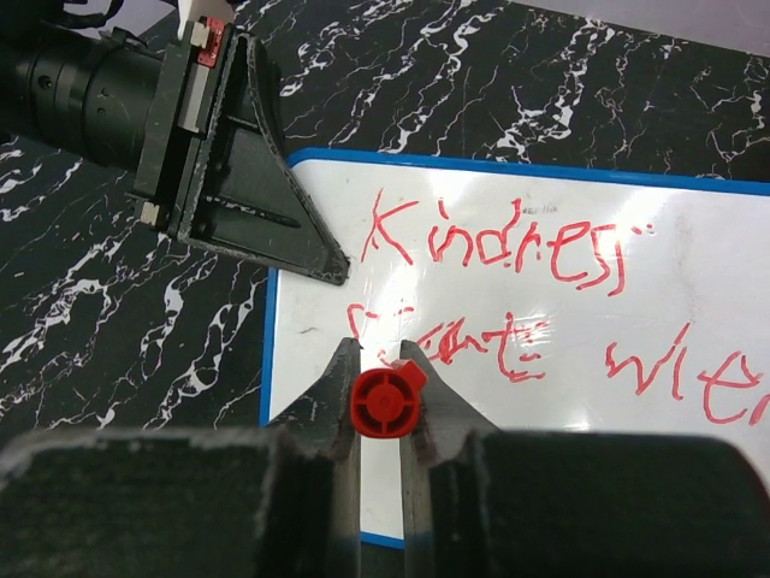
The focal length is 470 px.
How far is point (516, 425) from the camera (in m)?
0.241
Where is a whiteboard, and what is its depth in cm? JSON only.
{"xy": [579, 300], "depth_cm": 22.9}
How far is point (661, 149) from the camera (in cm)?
43.4
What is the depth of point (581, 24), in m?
0.546
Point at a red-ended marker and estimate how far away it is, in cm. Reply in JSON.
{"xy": [386, 394], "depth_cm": 9.4}
